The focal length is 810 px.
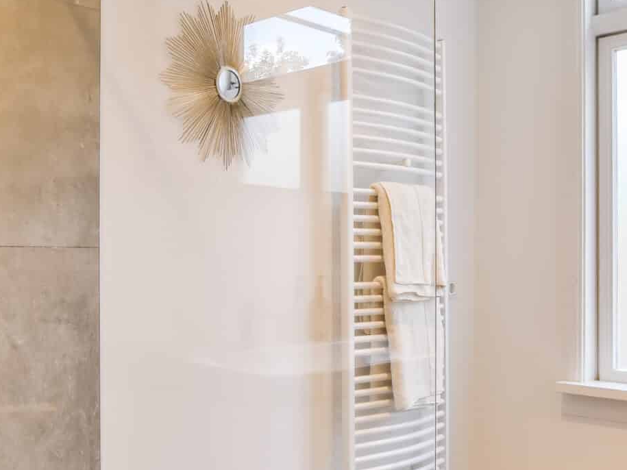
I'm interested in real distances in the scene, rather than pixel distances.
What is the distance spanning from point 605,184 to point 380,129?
5.39 ft

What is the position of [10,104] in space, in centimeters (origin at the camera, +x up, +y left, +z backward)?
(29, 68, -175)

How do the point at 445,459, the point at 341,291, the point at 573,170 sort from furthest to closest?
the point at 573,170, the point at 445,459, the point at 341,291

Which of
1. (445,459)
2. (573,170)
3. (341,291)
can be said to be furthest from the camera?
(573,170)

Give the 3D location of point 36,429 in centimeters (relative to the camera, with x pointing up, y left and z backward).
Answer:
(-45, 64, -180)

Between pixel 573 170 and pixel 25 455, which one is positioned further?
pixel 573 170

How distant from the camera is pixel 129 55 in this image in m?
1.90

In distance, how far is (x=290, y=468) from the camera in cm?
179

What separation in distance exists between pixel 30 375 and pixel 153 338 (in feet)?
1.03

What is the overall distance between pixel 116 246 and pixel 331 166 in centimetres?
59

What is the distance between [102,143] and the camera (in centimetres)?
192

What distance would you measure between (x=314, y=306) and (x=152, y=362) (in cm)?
49

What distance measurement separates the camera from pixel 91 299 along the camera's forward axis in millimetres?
1904

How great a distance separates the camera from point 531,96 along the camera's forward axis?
3.23m

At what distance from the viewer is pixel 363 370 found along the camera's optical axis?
1.77m

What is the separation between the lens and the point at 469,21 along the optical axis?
333 centimetres

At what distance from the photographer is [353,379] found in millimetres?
1757

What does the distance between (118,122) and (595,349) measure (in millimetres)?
2034

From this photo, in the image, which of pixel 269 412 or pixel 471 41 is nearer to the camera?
pixel 269 412

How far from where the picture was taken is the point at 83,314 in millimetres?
1890

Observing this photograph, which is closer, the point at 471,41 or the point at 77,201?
the point at 77,201

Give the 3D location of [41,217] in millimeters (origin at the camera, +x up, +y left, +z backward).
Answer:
(39, 629, -1808)

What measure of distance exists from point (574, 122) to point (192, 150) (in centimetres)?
177
